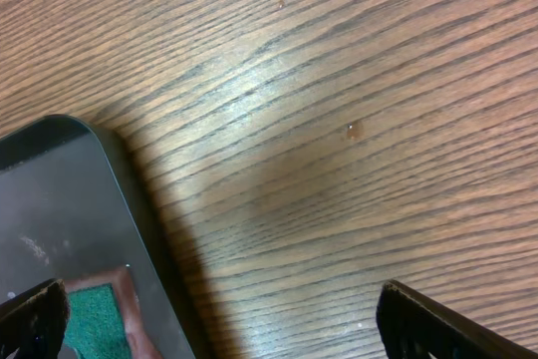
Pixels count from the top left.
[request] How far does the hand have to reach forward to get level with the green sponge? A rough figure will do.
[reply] 78 mm
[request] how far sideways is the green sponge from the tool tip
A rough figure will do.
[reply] Left: 84 mm
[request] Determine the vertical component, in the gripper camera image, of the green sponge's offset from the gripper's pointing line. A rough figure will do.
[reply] Down: 111 mm
